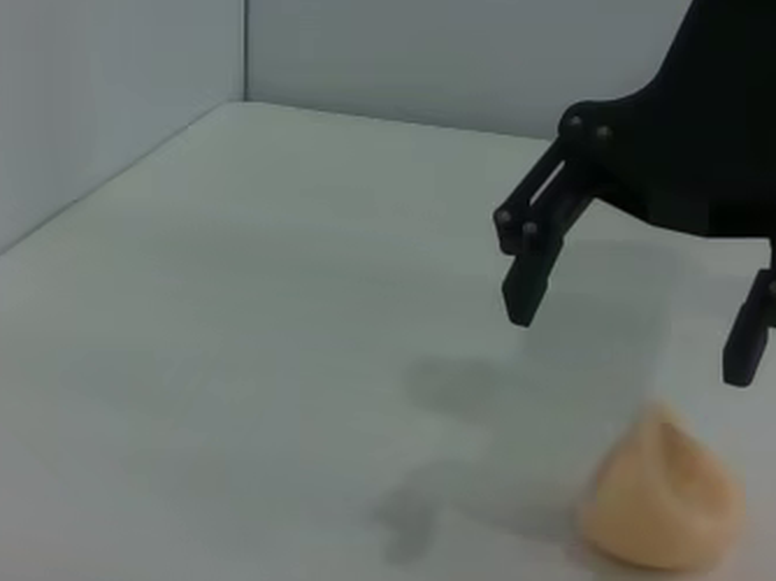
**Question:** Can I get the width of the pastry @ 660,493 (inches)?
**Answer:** About 2.0in

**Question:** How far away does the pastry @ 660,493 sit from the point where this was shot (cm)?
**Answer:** About 47.4cm

